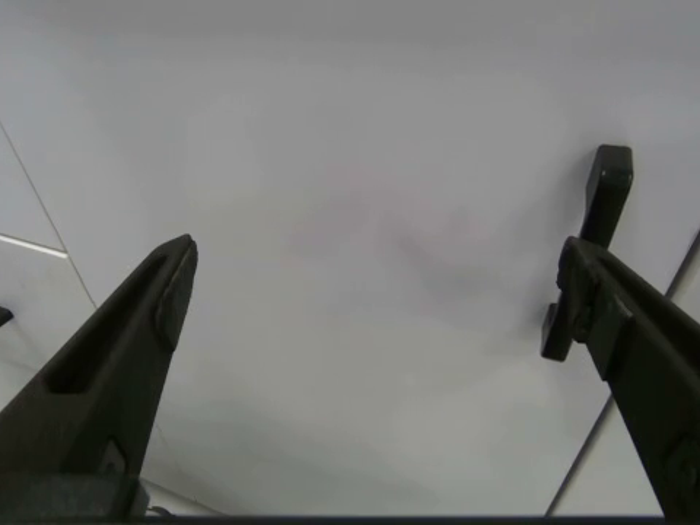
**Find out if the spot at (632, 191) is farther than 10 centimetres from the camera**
yes

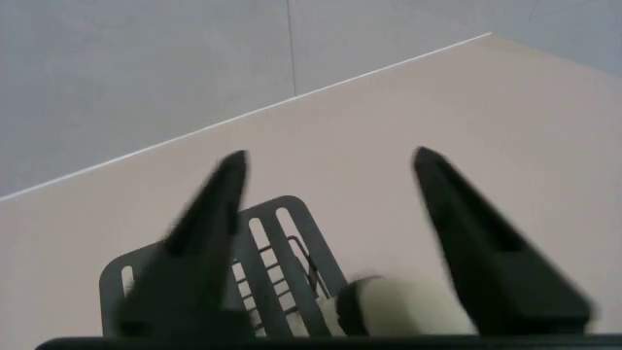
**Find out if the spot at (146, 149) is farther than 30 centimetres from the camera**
yes

